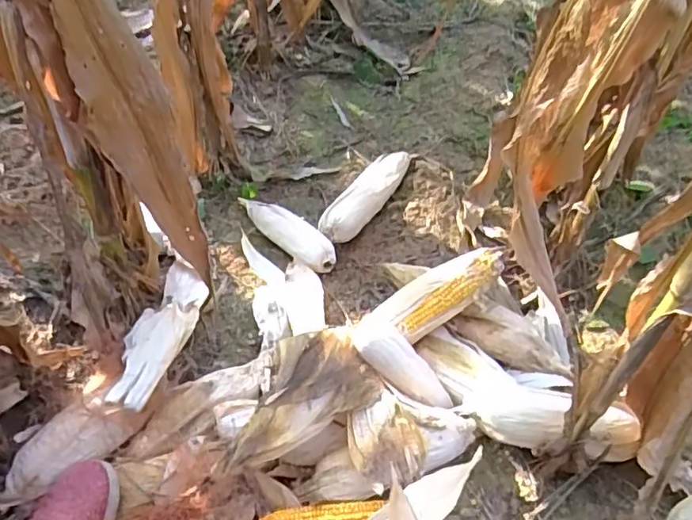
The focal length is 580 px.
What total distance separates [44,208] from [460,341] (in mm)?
756

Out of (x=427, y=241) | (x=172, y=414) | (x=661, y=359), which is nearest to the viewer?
(x=661, y=359)

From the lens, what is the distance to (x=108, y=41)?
0.607m

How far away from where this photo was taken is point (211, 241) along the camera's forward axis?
3.450 feet

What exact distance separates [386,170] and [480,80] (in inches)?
20.51

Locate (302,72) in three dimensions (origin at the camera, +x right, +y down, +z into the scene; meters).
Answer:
(-0.108, -0.470, 1.468)

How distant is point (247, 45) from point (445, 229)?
78.7 cm

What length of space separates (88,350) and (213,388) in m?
0.187

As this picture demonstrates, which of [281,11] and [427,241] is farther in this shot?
[281,11]

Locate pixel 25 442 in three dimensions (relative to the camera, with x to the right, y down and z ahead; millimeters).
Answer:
(-400, 228, 730)

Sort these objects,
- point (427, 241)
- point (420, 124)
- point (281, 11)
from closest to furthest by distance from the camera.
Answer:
point (427, 241), point (420, 124), point (281, 11)

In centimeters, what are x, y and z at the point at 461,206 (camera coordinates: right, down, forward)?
(20.6, -9.5, 104.0)

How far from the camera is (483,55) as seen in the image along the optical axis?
1.507 meters

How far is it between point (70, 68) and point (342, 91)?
93.0 centimetres

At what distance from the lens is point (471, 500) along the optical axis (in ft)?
2.339

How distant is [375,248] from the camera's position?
40.20 inches

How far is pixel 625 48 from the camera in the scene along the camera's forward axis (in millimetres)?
681

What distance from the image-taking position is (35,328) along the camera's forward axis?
2.783 ft

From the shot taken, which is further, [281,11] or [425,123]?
[281,11]

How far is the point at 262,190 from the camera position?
1.137 metres

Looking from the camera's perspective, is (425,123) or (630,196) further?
(425,123)

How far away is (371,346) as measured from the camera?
0.737 m

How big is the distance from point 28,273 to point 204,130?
435mm
